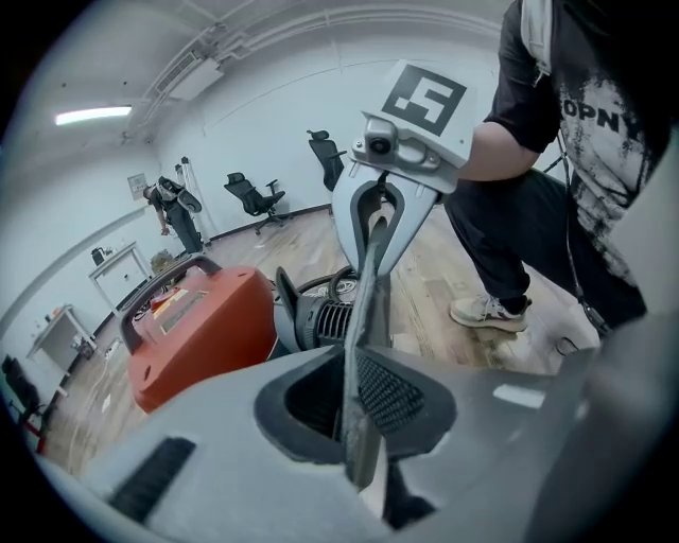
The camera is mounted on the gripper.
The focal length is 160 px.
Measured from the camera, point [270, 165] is 2.32 m away.
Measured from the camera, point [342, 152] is 1.58 m away.
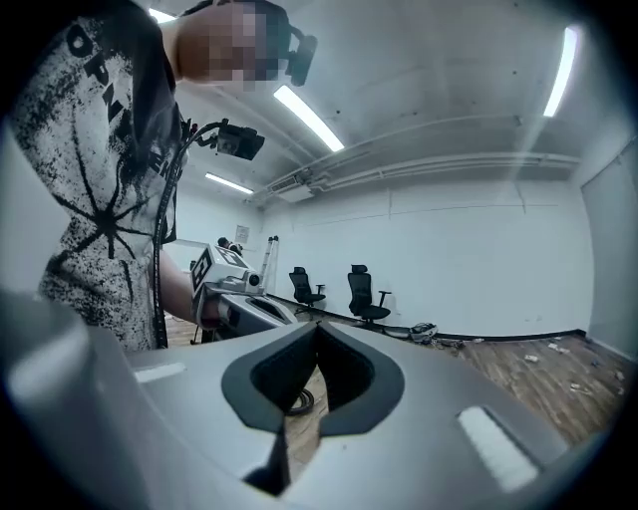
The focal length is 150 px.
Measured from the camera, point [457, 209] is 2.00 m away.
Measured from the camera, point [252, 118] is 2.06 m away.
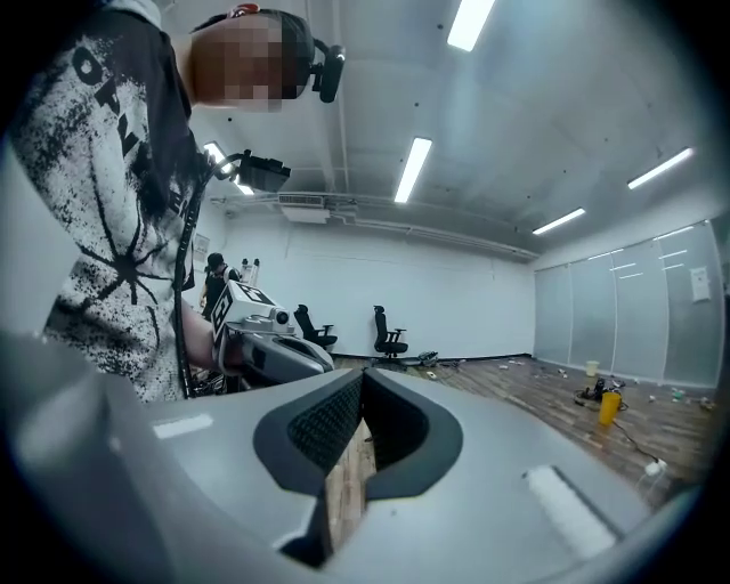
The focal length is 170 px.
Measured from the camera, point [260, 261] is 3.78 m away.
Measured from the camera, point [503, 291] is 3.91 m away.
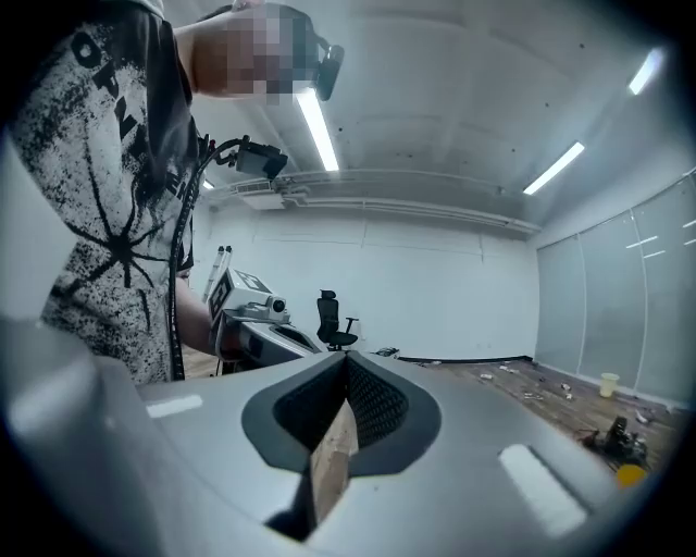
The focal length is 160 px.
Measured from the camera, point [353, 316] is 3.10 m away.
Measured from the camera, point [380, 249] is 3.22 m away.
